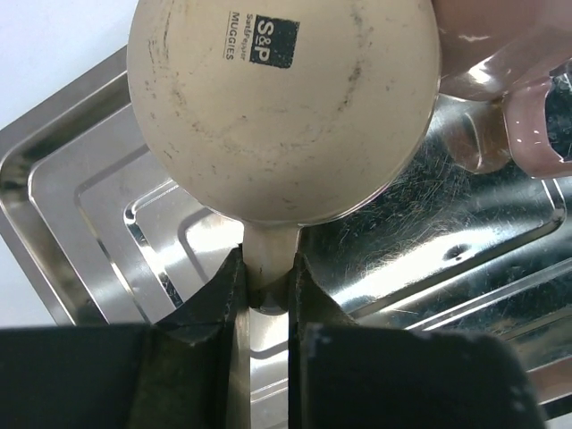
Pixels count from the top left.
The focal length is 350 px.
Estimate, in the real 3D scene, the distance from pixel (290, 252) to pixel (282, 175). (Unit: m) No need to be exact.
0.04
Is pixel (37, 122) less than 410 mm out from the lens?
Yes
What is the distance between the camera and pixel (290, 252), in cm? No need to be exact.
12
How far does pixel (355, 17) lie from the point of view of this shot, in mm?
89
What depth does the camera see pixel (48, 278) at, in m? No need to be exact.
0.20
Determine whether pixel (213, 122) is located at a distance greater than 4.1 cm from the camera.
Yes
